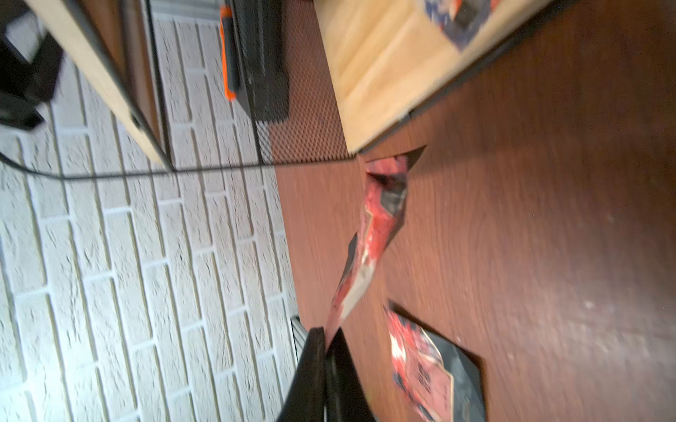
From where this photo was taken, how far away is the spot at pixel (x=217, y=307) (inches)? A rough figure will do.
about 22 inches

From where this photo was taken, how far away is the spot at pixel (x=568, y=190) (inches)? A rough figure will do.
about 4 inches

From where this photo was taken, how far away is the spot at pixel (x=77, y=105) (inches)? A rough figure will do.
about 18 inches

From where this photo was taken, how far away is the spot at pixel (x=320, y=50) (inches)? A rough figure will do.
about 10 inches

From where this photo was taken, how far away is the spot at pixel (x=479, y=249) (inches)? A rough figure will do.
about 5 inches

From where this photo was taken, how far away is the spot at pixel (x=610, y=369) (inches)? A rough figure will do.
about 4 inches

